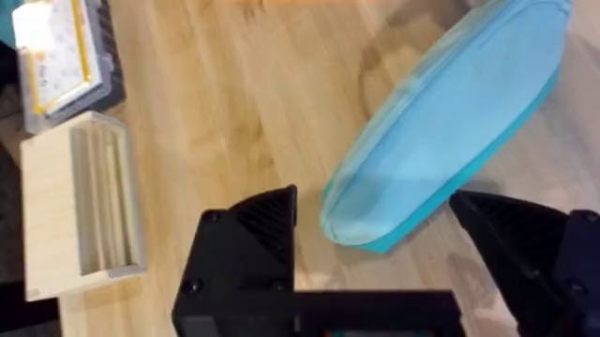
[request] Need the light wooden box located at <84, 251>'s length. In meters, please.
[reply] I'd guess 0.186m.
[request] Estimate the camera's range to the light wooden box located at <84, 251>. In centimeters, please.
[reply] 35.0cm.
